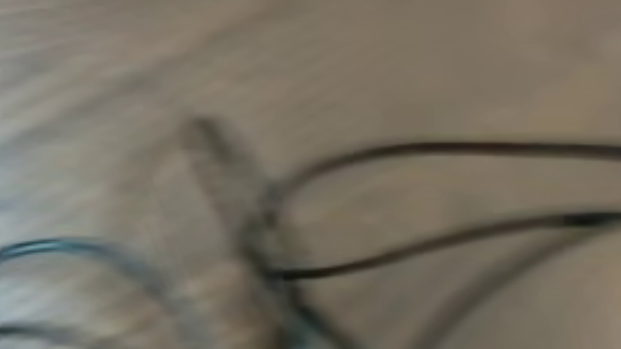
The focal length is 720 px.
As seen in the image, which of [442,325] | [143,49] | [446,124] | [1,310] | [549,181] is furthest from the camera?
[549,181]

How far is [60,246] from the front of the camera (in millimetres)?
312

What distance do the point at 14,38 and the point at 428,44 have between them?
11.49 inches

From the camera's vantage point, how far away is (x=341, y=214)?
0.43 m

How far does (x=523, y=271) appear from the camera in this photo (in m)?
0.53

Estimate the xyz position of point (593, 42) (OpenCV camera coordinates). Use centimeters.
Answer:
(25.8, -11.8, 68.0)

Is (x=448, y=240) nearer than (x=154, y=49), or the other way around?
(x=154, y=49)

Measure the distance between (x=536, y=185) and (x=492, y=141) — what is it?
0.06 meters

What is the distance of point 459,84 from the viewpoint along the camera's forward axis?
1.744 ft

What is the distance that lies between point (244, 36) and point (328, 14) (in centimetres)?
7.1

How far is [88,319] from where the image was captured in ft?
1.02

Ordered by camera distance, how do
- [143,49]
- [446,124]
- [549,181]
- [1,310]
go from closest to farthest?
[1,310] < [143,49] < [446,124] < [549,181]

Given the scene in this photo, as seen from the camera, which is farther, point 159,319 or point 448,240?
point 448,240

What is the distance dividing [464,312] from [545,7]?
11.67 inches

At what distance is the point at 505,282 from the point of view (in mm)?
517

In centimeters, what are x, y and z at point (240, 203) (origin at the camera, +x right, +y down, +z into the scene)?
(-3.8, 1.6, 38.1)

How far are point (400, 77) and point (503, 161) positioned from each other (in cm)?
11.5

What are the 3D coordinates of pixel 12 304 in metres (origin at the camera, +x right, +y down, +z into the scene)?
(-0.126, 0.054, 0.292)

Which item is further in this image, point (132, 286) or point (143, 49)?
point (143, 49)

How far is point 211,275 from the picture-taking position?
359mm

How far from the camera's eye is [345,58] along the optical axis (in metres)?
0.46

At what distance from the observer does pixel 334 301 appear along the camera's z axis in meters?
0.41

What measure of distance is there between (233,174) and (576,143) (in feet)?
1.18
